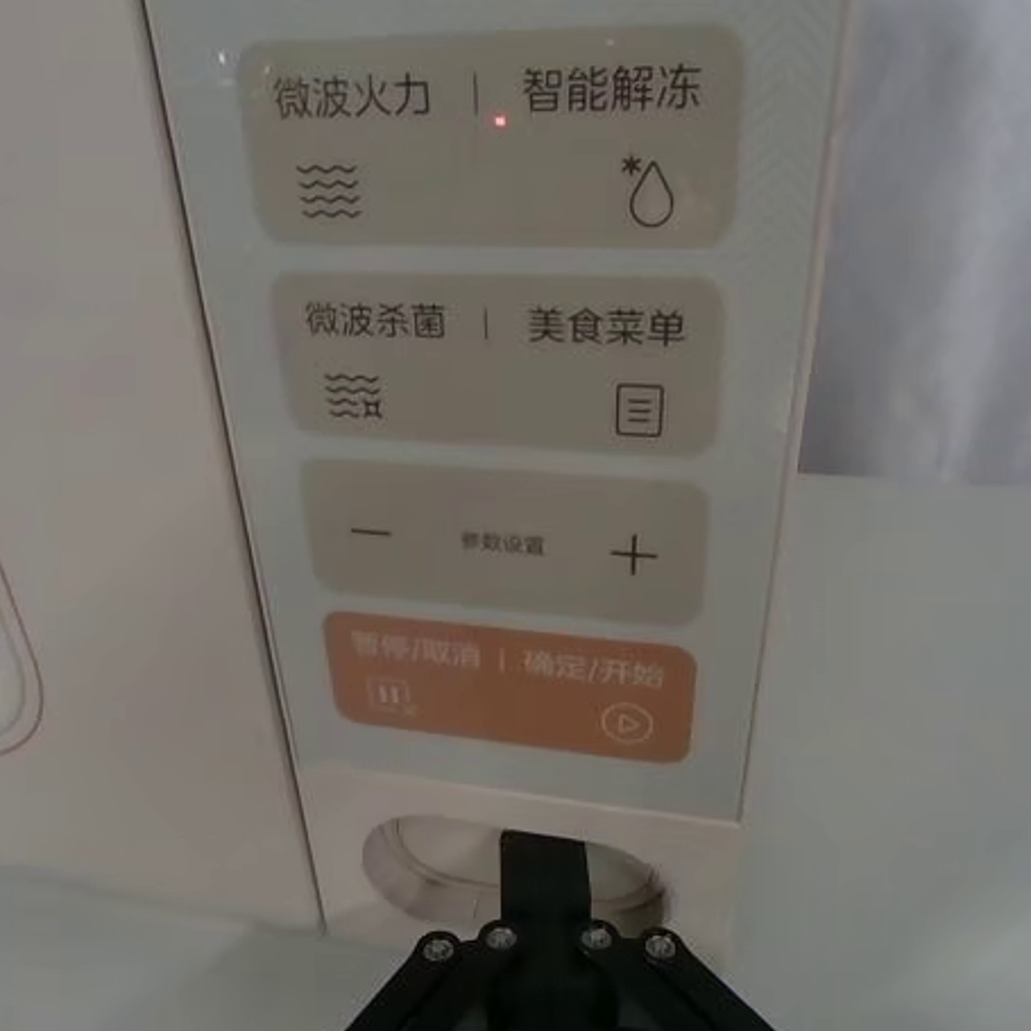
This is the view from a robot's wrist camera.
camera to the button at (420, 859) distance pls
6.6 inches
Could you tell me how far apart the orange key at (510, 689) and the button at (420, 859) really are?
1.9 inches
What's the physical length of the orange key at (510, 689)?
2.3 inches
